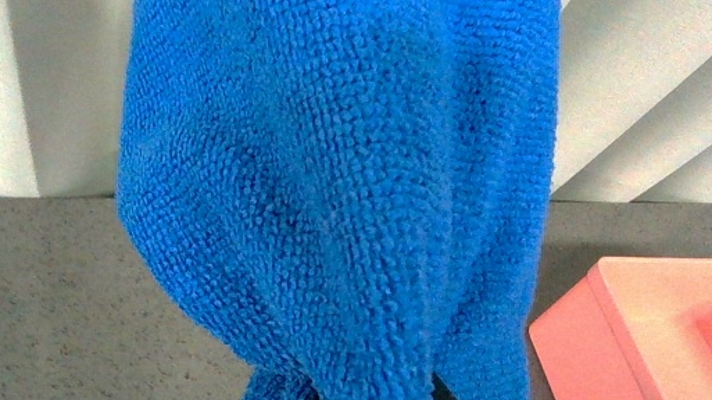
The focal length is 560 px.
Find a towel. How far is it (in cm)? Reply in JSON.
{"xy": [335, 185], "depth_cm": 7.9}
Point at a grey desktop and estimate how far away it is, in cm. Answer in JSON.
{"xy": [14, 367], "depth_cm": 33.9}
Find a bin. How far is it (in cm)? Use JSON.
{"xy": [651, 382], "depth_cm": 36.0}
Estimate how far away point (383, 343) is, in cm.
7.1
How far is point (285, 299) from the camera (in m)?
0.082
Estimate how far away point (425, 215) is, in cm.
7.7
